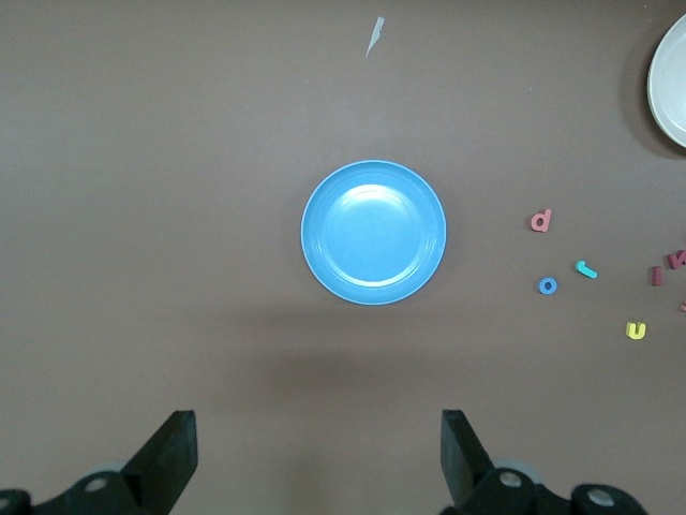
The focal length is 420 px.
Operator: Looking at this photo, what's the depth of the blue plate near (374, 233)? In mm, please.
Robot: Approximately 583 millimetres.
Operator: What left-right shift would put the TCP in line with the blue plate near (374, 233)? In mm, please.
Robot: Right 49 millimetres.
Operator: vertical distance from gripper axis to the blue plate near (374, 233) (gripper frame)? In mm, please.
Robot: Up 65 millimetres.
